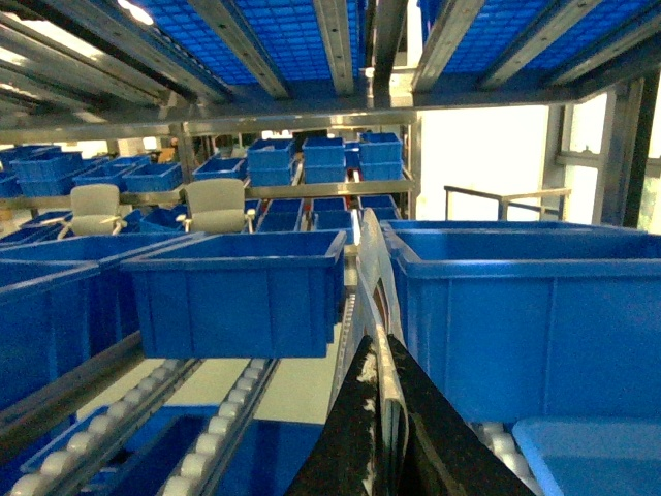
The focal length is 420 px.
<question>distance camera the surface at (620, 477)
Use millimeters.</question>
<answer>Approximately 371 mm.</answer>
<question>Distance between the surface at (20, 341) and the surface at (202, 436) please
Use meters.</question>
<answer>Approximately 0.263 m.</answer>
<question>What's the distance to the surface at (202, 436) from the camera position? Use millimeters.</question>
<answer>Approximately 481 mm.</answer>
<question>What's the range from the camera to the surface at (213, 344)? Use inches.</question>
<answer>Approximately 26.9 in.</answer>
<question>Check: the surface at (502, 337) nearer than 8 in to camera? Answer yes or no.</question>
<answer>No.</answer>
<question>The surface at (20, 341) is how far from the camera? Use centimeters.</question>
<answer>Approximately 51.4 cm.</answer>
